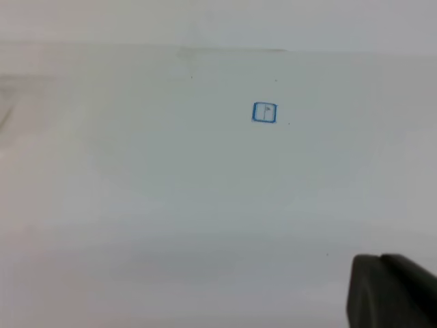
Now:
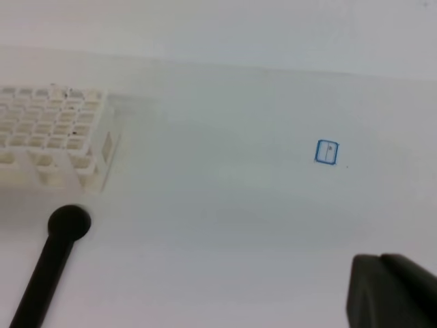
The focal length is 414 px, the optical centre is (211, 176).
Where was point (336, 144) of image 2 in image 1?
[275, 105]
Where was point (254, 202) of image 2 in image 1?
[185, 160]
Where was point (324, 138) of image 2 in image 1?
[260, 101]
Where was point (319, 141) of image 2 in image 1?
[255, 103]
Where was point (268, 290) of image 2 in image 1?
[211, 249]
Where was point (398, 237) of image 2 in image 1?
[358, 184]
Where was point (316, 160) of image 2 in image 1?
[254, 119]
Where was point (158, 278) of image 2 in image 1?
[57, 247]
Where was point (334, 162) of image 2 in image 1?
[274, 121]
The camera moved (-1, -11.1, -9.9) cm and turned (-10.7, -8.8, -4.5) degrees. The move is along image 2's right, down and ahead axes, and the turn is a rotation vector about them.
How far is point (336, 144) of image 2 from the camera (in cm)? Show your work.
Same point in image 1: (275, 105)
Lens distortion: small
Corrected for the turn = (275, 105) rotated by (10.7, 8.8, 4.5) degrees = (357, 26)
Parallax in y = 26 - 144 = -118 px
Pixels from centre = 26 - 176 = -150 px
Depth = (focal length · move down - pixels from centre · move ahead) / parallax = (414 · (-11.1) - (-150) · (-9.9)) / (-118) = (-4595.4 - 1485) / (-118) = -6080.4 / (-118) = 51.5 cm
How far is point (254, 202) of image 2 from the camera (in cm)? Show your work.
Same point in image 1: (185, 160)
Lens distortion: small
Corrected for the turn = (185, 160) rotated by (10.7, 8.8, 4.5) degrees = (253, 81)
Parallax in y = 81 - 202 = -121 px
Pixels from centre = 81 - 176 = -95 px
Depth = (focal length · move down - pixels from centre · move ahead) / parallax = (414 · (-11.1) - (-95) · (-9.9)) / (-121) = (-4595.4 - 940.5) / (-121) = -5535.9 / (-121) = 45.8 cm
